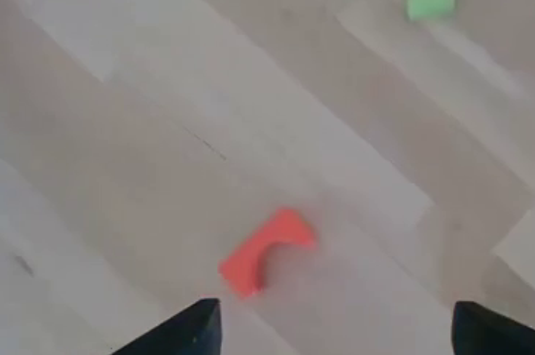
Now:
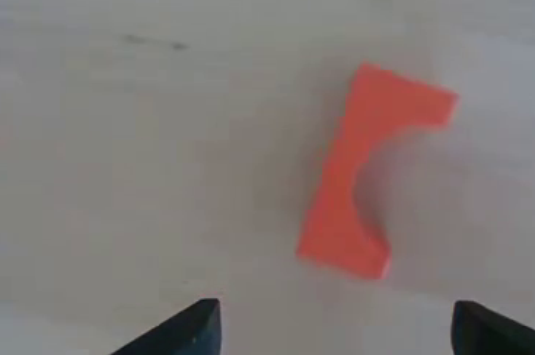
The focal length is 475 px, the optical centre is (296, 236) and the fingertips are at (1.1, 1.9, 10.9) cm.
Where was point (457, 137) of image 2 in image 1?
[315, 256]
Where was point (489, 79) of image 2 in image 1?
[339, 238]
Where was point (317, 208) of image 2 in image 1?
[235, 252]
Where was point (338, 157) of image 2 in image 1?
[255, 236]
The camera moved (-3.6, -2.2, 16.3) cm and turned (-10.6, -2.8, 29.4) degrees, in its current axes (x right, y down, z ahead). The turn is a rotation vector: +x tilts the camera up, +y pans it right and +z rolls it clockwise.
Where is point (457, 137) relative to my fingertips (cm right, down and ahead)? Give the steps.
In image 1: (315, 256)
Lens distortion: small
With the camera's turn undone = (315, 256) rotated by (10.6, 2.8, -29.4) degrees = (323, 153)
Parallax in x = 323 − 457 = -134 px
Pixels from centre = 323 − 296 = 27 px
Depth = (focal length × move right − pixels from centre × move ahead) / parallax = (475 × (-3.6) − 27 × 16.3) / (-134) = (-1710 − 440.1) / (-134) = -2150.1 / (-134) = 16.0 cm
Right of the camera = (x − centre x) × depth / focal length = (457 − 296) × 16.0 / 475 = 5.4 cm
Down from the camera = (y − centre y) × depth / focal length = (137 − 236) × 16.0 / 475 = -3.3 cm
Offset = (right, down, depth) − fingertips = (5.4, -3.3, 16.0) − (1.1, 1.9, 10.9) = (4.3, -5.2, 5.1) cm
If I closed now, would that point be between the fingertips? no
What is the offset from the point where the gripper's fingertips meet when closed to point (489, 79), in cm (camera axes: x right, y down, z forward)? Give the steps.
In image 1: (339, 238)
Lens distortion: small
With the camera's turn undone = (339, 238) rotated by (10.6, 2.8, -29.4) degrees = (336, 125)
Parallax in x = 336 − 489 = -153 px
Pixels from centre = 336 − 296 = 40 px
Depth = (focal length × move right − pixels from centre × move ahead) / parallax = (475 × (-3.6) − 40 × 16.3) / (-153) = (-1710 − 652) / (-153) = -2362 / (-153) = 15.4 cm
Right of the camera = (x − centre x) × depth / focal length = (489 − 296) × 15.4 / 475 = 6.3 cm
Down from the camera = (y − centre y) × depth / focal length = (79 − 236) × 15.4 / 475 = -5.1 cm
Offset = (right, down, depth) − fingertips = (6.3, -5.1, 15.4) − (1.1, 1.9, 10.9) = (5.2, -7.0, 4.5) cm
If I closed now, would that point be between the fingertips? no
